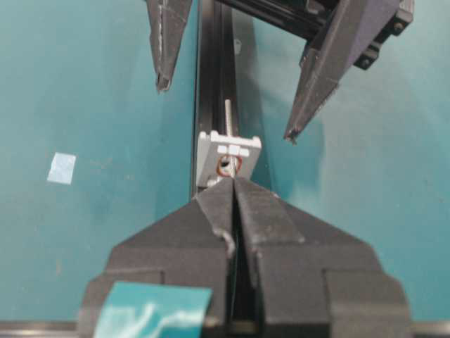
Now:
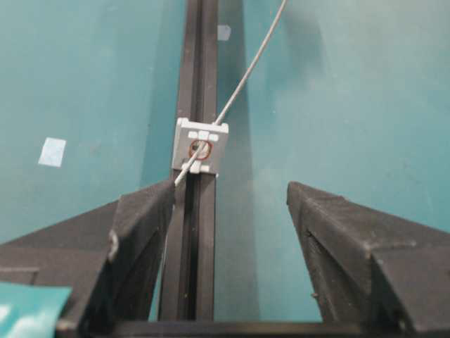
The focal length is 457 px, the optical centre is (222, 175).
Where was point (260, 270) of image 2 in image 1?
hidden
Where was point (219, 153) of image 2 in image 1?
[249, 170]
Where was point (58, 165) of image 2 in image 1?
[69, 182]
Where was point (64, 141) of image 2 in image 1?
[74, 157]
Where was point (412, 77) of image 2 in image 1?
[426, 92]
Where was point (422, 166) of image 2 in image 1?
[445, 183]
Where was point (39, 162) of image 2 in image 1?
[48, 179]
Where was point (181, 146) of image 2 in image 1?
[209, 161]
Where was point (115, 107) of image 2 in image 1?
[127, 121]
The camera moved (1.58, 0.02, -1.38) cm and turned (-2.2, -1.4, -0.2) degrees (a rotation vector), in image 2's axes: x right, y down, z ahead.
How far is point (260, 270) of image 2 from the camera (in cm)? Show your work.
In image 1: hidden, so can't triangulate
Depth by eye ≈ 21.8 cm
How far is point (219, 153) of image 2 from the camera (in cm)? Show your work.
In image 1: (249, 170)
Lens distortion: small
Corrected for the turn = (249, 170) rotated by (2.2, 1.4, 0.2) degrees = (260, 153)
Disparity in x = 260 - 219 = 41 px
Pixels from centre = 260 - 222 = 38 px
Depth = (focal length · move right - pixels from centre · move ahead) / disparity = (457 · 1.58 - 38 · (-1.38)) / 41 = (722.06 - (-52.44)) / 41 = 774.5 / 41 = 18.9 cm
